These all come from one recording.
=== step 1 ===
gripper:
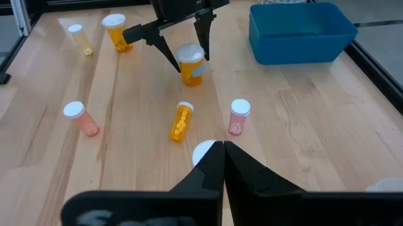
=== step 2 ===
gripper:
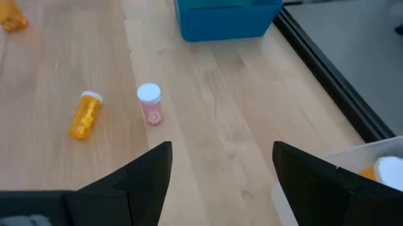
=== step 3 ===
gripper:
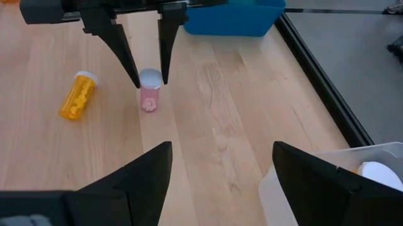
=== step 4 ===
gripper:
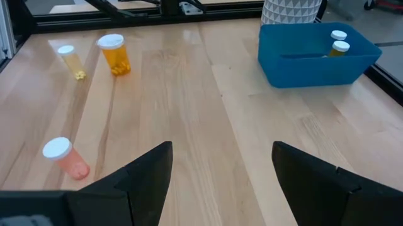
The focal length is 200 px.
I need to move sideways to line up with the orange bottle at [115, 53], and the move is 0.168 m left.
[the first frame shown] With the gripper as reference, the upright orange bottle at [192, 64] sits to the left.
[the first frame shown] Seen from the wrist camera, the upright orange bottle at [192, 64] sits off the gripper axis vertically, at 0.013 m up.
